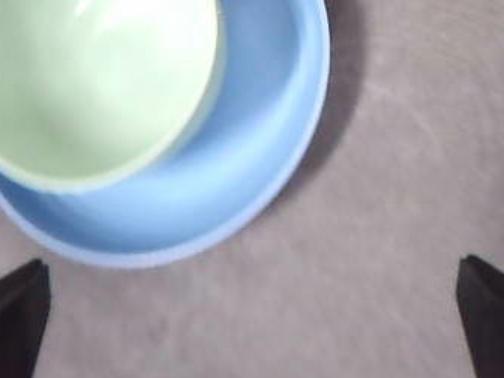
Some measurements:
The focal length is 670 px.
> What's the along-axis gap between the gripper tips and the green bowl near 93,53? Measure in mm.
244
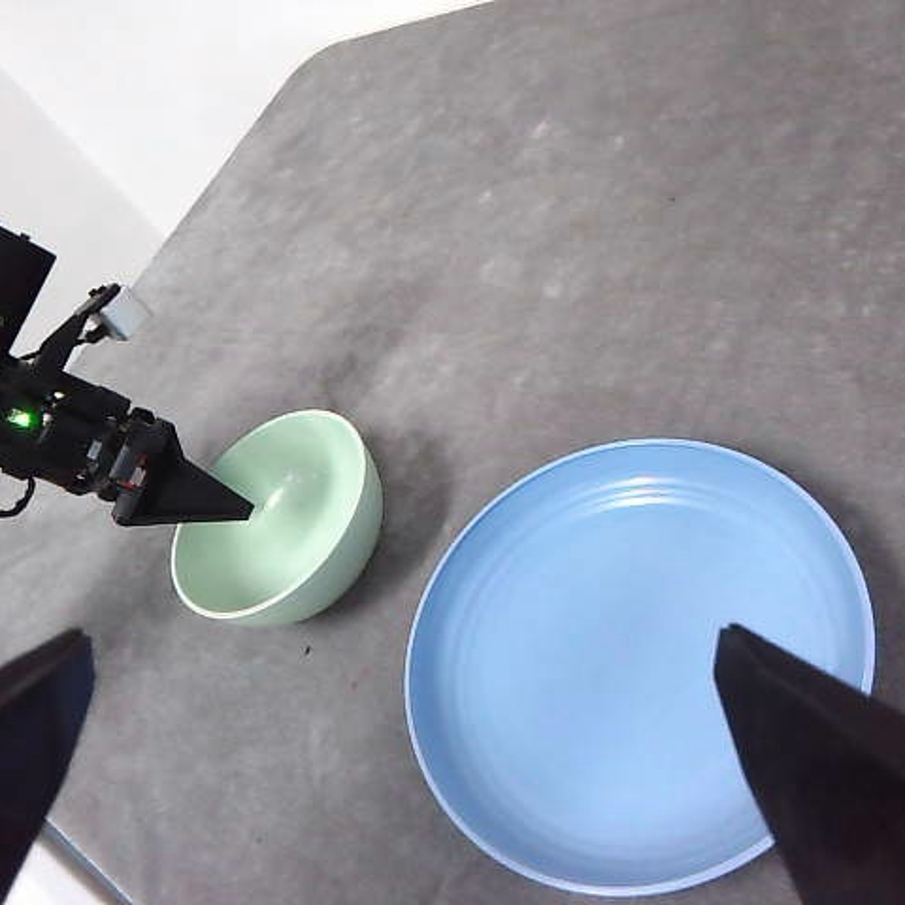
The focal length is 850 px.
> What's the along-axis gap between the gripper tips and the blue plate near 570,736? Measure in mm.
191
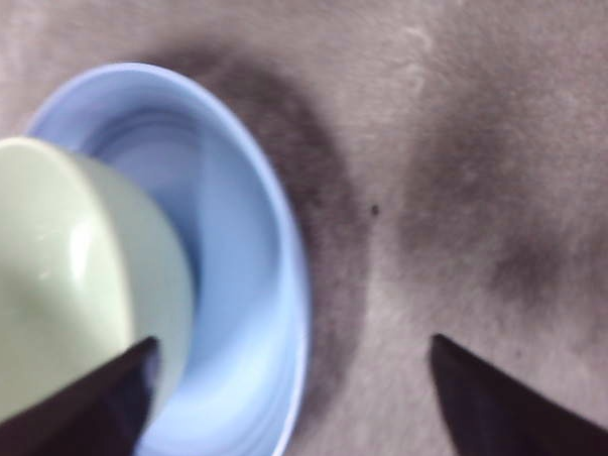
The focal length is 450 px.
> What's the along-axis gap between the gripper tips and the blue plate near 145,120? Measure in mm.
114
